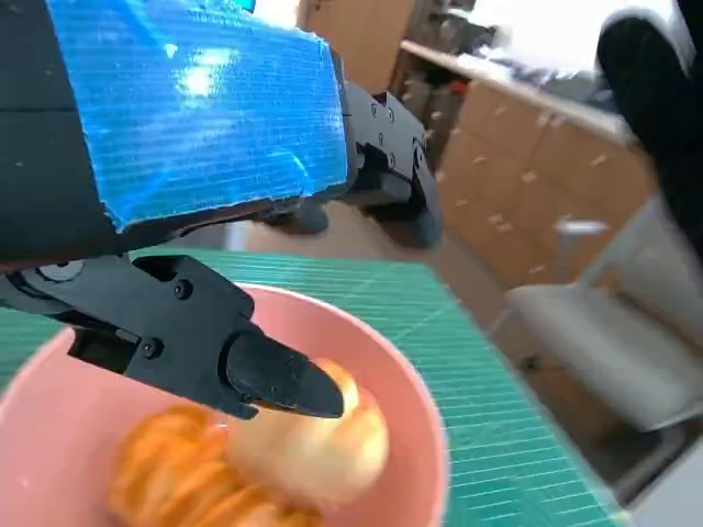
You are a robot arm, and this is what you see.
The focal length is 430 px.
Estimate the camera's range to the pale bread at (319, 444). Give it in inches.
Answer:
about 7.3 in
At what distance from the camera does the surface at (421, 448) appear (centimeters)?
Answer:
about 22.6 cm
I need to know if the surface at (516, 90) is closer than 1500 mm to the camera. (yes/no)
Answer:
no
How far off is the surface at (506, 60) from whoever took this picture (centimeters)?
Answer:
about 253.7 cm
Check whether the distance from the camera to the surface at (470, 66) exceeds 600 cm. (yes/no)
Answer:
no
